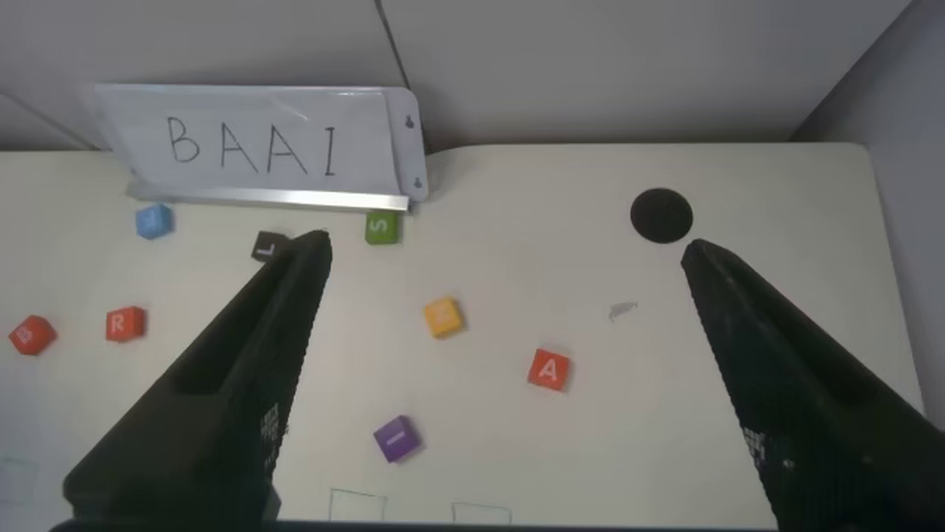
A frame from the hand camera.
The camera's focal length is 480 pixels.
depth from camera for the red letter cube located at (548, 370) ~0.423 m.
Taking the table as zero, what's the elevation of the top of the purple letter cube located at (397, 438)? ~0.017 m.
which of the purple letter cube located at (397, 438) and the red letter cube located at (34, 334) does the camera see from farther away The red letter cube.
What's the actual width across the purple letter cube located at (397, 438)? ~0.032 m.
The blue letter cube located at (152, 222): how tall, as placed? ~0.016 m.
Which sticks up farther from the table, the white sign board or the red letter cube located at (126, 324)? The white sign board.
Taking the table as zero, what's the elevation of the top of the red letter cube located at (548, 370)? ~0.016 m.
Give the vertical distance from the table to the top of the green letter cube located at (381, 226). ~0.016 m.
